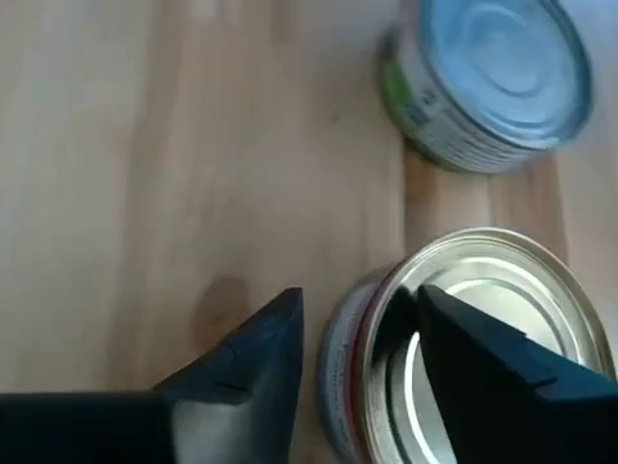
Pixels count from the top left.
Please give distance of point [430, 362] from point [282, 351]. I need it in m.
0.039 meters
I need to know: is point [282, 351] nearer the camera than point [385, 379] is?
Yes
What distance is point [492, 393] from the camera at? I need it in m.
0.067 meters
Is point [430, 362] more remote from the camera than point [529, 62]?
No
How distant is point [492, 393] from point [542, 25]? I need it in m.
0.158 meters
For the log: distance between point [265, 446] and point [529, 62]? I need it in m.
0.162 meters
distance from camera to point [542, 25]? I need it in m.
0.162 meters
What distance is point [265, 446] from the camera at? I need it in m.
0.067 meters
